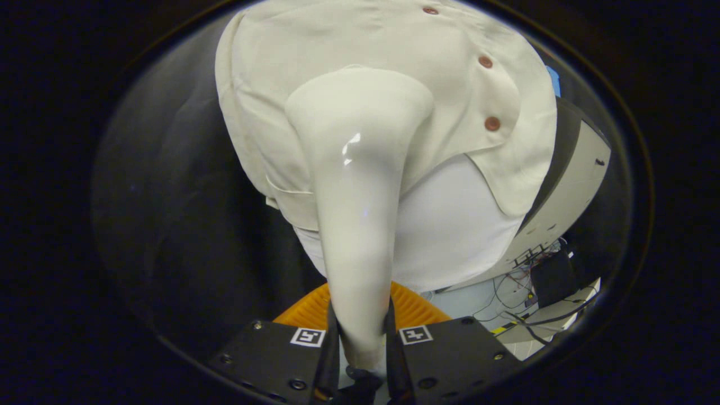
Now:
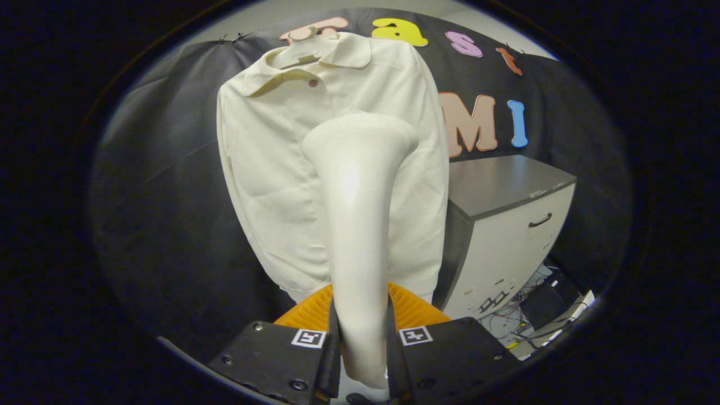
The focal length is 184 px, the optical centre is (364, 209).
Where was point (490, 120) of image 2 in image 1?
out of view
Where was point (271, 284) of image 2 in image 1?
[256, 203]
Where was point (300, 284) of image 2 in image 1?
[308, 177]
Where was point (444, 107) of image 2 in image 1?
out of view
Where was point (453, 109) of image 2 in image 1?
out of view
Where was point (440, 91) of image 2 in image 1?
out of view
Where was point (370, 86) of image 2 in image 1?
out of view
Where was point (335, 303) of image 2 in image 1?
on the gripper
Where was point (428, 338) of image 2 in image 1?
on the gripper
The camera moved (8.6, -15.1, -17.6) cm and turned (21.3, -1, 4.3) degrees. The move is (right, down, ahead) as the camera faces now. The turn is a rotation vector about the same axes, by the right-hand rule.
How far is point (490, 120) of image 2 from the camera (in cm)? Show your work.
Same point in image 1: out of view, so can't triangulate
Estimated depth ≈ 55.3 cm
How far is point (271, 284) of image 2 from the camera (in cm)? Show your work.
Same point in image 1: (256, 203)
Lens distortion: too large to triangulate
Estimated depth ≈ 48.1 cm
